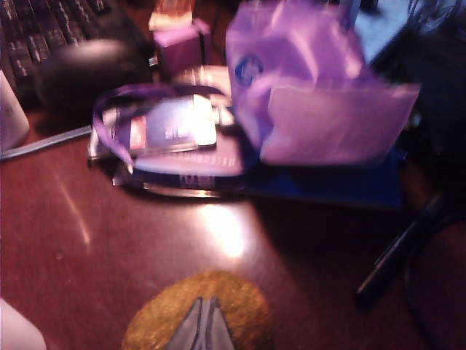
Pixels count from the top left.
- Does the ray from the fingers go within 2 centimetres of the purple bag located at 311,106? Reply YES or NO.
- NO
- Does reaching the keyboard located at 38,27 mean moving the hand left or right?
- left
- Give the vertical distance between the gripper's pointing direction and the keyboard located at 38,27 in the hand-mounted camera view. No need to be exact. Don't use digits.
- up: three centimetres
